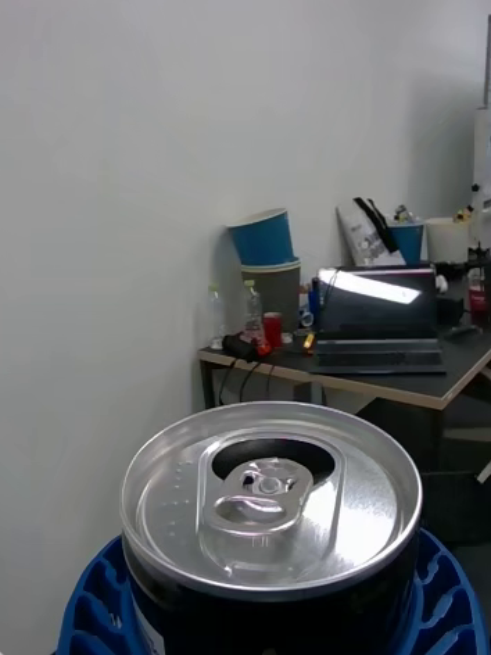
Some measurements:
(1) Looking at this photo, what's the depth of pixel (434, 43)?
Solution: Somewhere near 2788mm.
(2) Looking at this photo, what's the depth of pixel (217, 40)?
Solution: Somewhere near 1633mm.
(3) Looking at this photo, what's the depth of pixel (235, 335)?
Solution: Somewhere near 1720mm.
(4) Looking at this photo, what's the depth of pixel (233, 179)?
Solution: Somewhere near 1754mm.
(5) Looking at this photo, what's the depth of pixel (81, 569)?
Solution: Somewhere near 1461mm.
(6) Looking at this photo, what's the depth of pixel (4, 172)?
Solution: Somewhere near 1201mm.
